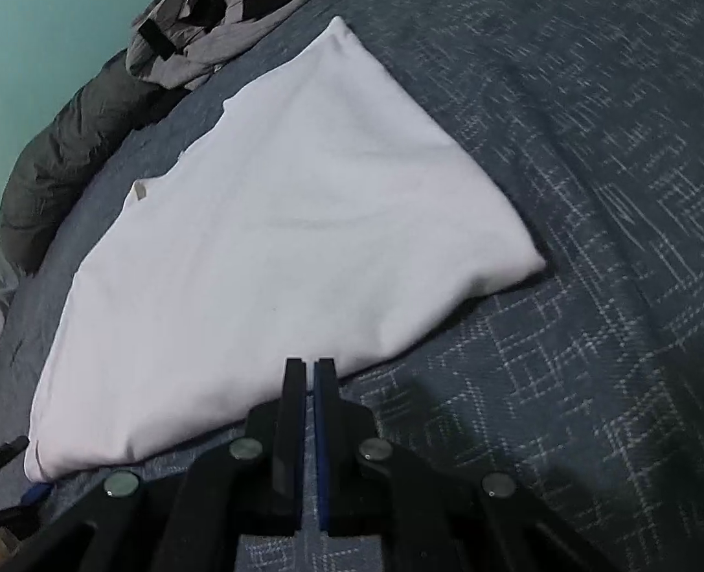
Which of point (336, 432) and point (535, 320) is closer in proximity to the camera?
point (336, 432)

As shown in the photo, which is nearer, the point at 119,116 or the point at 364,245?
the point at 364,245

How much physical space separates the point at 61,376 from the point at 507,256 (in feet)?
1.384

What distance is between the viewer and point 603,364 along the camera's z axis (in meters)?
0.097

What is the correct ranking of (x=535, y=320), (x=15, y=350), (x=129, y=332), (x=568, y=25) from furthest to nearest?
(x=15, y=350), (x=129, y=332), (x=568, y=25), (x=535, y=320)

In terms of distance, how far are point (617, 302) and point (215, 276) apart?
20.5cm

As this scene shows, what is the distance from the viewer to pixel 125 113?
2.432 feet

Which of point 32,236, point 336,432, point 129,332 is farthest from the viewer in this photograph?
point 32,236

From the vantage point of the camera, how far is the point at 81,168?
2.611 ft

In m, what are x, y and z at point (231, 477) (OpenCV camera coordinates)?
(-0.023, 0.038, 0.069)

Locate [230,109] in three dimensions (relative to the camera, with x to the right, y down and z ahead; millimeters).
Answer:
(-117, -174, 350)

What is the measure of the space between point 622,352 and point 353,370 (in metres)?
0.100

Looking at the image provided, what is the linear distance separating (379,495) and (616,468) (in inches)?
2.58

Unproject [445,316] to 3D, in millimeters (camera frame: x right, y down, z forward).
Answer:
(34, 11, 140)

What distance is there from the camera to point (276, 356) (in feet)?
0.566

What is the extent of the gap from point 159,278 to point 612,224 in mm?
287

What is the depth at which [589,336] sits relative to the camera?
10.3 centimetres

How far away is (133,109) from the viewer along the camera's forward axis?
739 mm

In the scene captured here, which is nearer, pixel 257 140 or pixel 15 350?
pixel 257 140

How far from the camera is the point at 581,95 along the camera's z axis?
0.139m

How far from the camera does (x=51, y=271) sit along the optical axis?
685mm

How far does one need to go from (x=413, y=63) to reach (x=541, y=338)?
198 mm

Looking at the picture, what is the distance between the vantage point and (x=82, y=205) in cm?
76.7
